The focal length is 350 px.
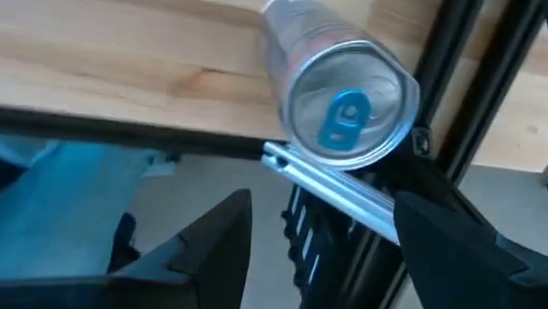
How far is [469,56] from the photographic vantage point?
0.247 m

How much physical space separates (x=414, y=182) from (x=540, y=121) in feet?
0.445

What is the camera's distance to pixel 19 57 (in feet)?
0.771

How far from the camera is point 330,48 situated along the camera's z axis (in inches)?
5.00

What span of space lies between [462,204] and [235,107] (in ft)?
0.571

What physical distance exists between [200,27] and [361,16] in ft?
0.366

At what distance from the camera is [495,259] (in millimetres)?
61

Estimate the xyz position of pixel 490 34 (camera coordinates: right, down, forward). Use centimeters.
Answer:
(15.7, -8.7, 23.9)

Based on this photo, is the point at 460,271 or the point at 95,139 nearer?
the point at 460,271

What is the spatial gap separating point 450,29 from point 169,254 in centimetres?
24.9

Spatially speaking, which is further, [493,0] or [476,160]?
[476,160]

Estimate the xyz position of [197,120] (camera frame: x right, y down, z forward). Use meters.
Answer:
(-0.057, -0.026, 0.268)

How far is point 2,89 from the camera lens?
0.244 m

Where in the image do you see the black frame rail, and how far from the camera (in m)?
(487, 111), 0.263 m

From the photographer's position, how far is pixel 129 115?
262mm

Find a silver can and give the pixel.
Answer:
(341, 111)

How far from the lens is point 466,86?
258 millimetres

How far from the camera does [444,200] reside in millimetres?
230

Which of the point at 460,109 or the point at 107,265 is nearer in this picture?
the point at 460,109
